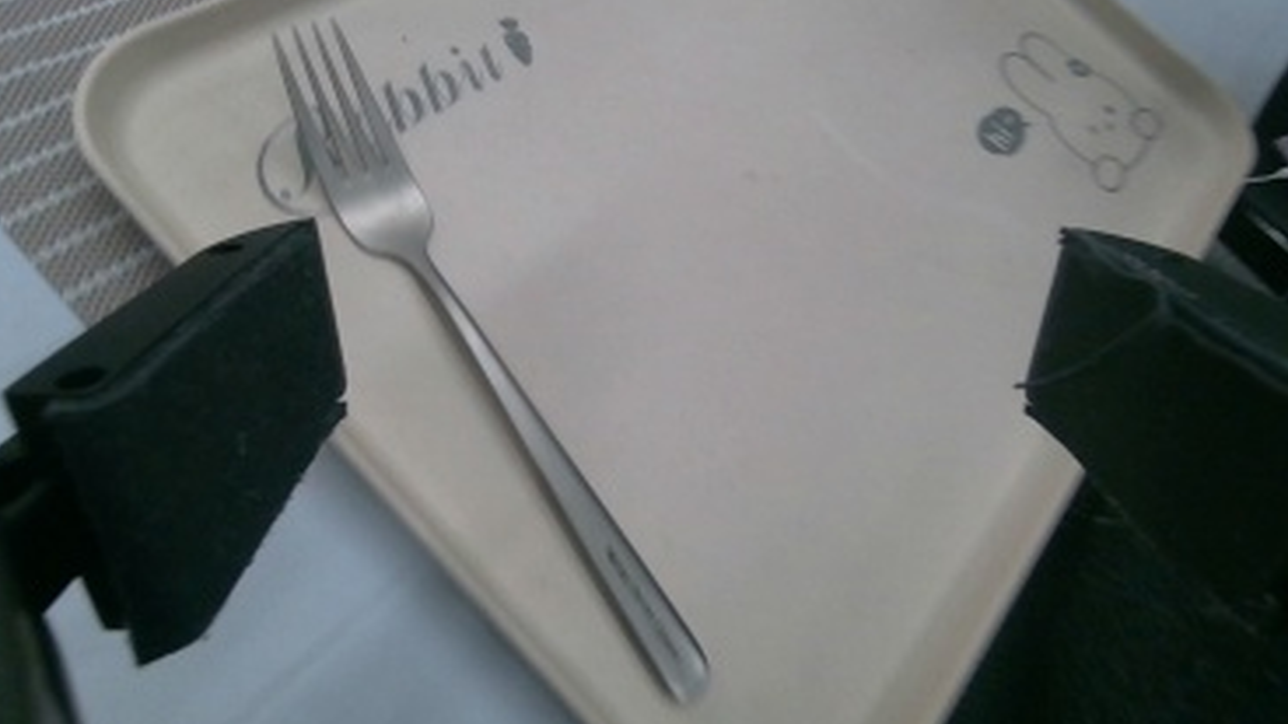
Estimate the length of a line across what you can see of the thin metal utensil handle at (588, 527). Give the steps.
Actual span ≈ 13.0 cm
Opposite edges: (412, 263), (699, 693)
Apparent span = √((699 - 412)² + (693 - 263)²) = 517 px
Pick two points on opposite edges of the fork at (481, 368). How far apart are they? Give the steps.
Actual span ≈ 20.7 cm
Opposite edges: (294, 45), (673, 699)
Apparent span = √((673 - 294)² + (699 - 45)²) = 756 px
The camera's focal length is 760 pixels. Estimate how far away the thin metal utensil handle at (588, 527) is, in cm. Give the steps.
Depth = focal length × actual span / apparent span = 760 × 13.0 / 517 = 19.1 cm
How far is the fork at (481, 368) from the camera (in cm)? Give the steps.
Depth = focal length × actual span / apparent span = 760 × 20.7 / 756 = 20.8 cm
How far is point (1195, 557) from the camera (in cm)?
7.1
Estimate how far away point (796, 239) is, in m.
0.245
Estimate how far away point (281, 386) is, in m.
0.082
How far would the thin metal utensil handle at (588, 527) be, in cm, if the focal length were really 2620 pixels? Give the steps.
Depth = focal length × actual span / apparent span = 2620 × 13.0 / 517 = 65.9 cm
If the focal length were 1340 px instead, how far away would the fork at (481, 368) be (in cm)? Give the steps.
Depth = focal length × actual span / apparent span = 1340 × 20.7 / 756 = 36.7 cm
